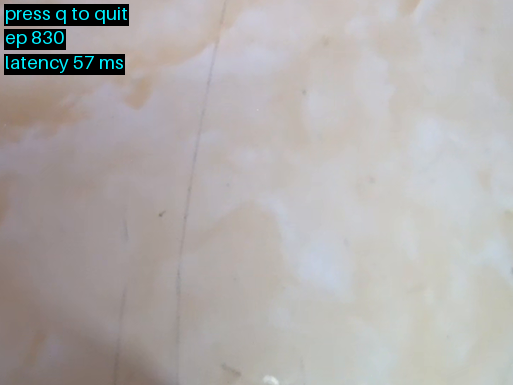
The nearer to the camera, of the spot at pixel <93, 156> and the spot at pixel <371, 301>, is the spot at pixel <93, 156>.
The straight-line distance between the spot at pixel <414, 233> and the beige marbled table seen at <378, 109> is 3 centimetres.
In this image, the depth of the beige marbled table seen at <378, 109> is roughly 12 centimetres.
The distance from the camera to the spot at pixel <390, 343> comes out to 12 centimetres.
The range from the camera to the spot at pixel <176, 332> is 10 centimetres.
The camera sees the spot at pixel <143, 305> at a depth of 10 centimetres.
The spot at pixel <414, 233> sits 12 centimetres from the camera.
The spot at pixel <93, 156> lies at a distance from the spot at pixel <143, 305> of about 3 centimetres.
